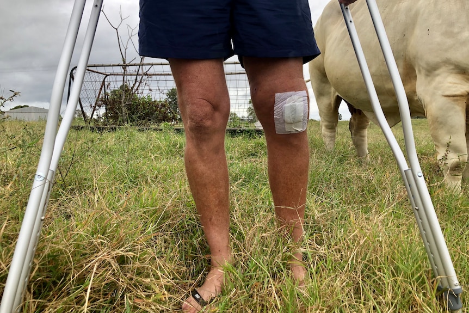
depth at the surgical tape:
1011mm
depth of the surface at [282, 154]:
1054mm
estimated 3D distance, the surface at [284, 68] to the surgical tape at [290, 112]:
96mm
viewer distance to the surface at [209, 8]:
957mm
estimated depth of the surface at [284, 68]:
1006mm
the surface at [127, 241] z distance from camera:
1030mm
the surface at [127, 241] to the surface at [209, 8] dist:
541mm
